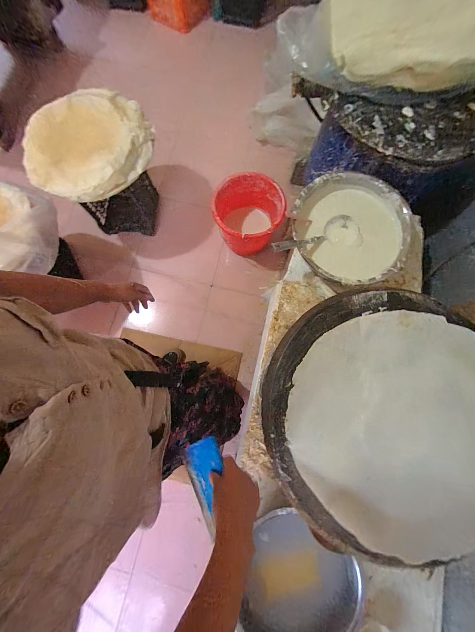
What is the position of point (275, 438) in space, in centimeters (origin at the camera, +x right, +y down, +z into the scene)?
(7.7, 25.3, 50.9)

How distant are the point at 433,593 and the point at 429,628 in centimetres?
7.8

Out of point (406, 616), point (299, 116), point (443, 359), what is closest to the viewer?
point (443, 359)

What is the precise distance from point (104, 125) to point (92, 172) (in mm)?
250

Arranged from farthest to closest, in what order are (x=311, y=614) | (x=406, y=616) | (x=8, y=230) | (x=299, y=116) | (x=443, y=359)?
(x=299, y=116)
(x=8, y=230)
(x=406, y=616)
(x=311, y=614)
(x=443, y=359)

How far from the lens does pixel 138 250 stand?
1548mm

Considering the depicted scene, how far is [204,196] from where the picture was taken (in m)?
1.765

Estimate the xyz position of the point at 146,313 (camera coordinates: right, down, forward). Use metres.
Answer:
(-0.551, -0.013, 1.496)

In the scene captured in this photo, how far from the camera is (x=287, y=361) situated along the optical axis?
1.765 feet

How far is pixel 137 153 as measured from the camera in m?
1.060

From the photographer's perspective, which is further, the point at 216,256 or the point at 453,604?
the point at 216,256

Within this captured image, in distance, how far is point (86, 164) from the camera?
3.401 feet

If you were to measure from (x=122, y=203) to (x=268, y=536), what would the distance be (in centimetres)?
166.1

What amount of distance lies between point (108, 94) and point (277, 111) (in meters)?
0.963

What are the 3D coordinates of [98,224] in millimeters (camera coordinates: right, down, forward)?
(-829, -549, 1470)

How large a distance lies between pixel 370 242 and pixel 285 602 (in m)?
1.060

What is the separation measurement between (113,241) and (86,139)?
553mm

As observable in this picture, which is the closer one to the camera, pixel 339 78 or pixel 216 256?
pixel 339 78

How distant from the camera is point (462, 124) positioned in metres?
0.735

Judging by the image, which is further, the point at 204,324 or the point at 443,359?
the point at 204,324

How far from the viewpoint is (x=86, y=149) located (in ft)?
3.473

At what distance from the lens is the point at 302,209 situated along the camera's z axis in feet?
2.744

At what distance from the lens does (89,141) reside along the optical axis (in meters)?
1.065
